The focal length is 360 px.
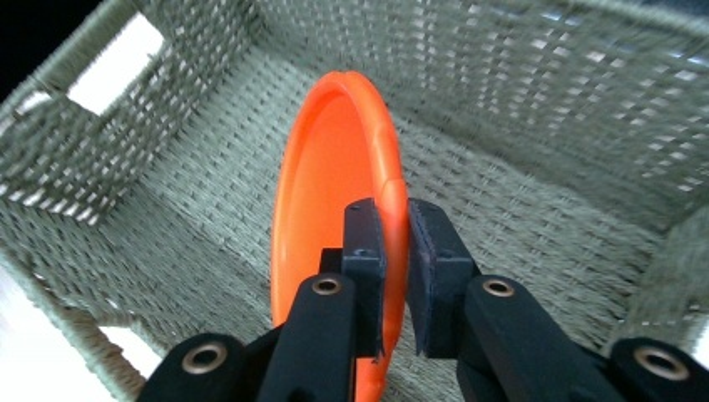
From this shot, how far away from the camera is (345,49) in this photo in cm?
31.0

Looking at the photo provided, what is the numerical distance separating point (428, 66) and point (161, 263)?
263 millimetres

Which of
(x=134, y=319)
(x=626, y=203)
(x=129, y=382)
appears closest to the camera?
(x=129, y=382)

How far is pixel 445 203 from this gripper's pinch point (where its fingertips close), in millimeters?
162

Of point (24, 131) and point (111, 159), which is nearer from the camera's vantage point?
point (24, 131)

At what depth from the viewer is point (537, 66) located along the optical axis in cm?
20.7

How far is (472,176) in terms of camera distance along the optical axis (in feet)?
0.868

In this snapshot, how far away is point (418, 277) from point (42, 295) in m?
0.195

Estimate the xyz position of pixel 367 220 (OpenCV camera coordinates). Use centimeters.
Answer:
(0.3, 0.5, 8.9)

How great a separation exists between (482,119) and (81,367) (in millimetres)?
374

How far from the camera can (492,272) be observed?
0.791 ft

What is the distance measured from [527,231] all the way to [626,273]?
2.38 inches

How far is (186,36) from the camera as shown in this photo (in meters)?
0.299

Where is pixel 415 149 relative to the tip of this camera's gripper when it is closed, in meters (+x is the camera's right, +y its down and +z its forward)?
(0.039, -0.046, 0.169)

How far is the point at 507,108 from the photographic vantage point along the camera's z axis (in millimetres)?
252

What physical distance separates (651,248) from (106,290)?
0.340 metres

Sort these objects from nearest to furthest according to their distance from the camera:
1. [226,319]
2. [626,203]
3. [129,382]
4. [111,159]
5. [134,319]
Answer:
[129,382] → [134,319] → [626,203] → [226,319] → [111,159]

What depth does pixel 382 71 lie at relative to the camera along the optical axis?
1.001ft

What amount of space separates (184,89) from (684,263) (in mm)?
373

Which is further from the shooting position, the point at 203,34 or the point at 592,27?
the point at 203,34

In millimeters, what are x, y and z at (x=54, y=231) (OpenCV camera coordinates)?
(-213, 22, 256)

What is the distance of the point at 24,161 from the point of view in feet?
0.822

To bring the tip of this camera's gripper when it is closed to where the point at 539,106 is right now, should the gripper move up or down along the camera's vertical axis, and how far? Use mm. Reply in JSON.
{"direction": "up", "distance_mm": 68}

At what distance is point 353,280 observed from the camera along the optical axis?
0.074m

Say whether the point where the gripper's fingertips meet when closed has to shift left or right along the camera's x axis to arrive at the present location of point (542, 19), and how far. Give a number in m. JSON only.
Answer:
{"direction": "right", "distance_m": 0.087}

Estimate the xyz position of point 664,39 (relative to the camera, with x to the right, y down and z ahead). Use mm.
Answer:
(136, -71, 158)

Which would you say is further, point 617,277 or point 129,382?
point 617,277
